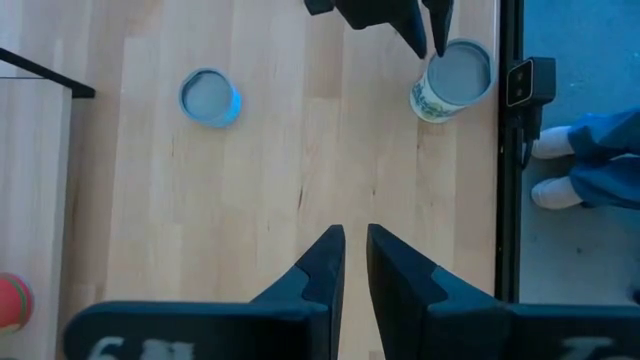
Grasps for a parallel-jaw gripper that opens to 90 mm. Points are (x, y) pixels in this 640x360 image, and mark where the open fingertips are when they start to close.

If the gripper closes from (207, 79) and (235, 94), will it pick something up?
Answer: No

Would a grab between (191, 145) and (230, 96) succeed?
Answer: No

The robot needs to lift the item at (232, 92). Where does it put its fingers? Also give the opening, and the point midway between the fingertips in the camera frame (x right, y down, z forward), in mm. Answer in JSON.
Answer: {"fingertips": [[193, 129], [235, 74]], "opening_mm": 86, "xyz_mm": [-135, -101, 401]}

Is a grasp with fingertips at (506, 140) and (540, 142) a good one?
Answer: Yes

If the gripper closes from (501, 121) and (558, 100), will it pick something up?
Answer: Yes

